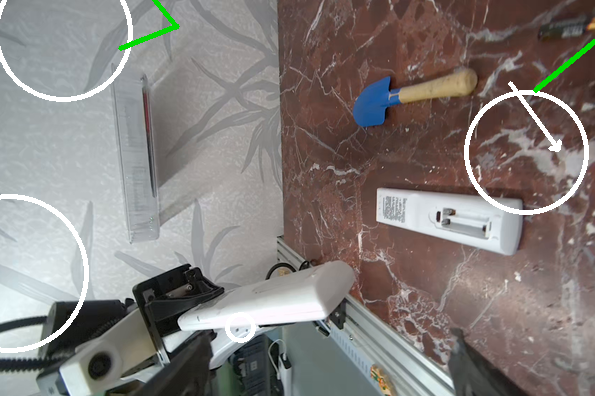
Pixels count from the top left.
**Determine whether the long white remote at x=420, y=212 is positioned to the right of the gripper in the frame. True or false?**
True.

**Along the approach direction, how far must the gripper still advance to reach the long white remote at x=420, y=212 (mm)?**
Depth-wise, along the approach, the long white remote at x=420, y=212 lies in front of the fingers by 202 mm.

